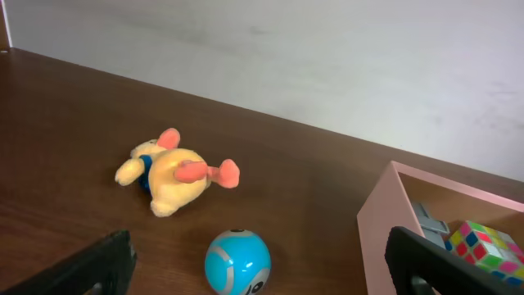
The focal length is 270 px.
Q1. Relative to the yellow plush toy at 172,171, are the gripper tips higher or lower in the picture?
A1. lower

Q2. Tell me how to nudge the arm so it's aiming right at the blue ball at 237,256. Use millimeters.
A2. left: 20 and down: 102

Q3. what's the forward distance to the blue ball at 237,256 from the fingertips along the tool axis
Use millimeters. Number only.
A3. 84

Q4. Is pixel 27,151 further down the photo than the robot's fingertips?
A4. no

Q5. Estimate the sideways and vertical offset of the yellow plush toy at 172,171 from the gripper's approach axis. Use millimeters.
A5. left: 95 and down: 72

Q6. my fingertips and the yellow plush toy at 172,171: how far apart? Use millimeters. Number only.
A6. 205

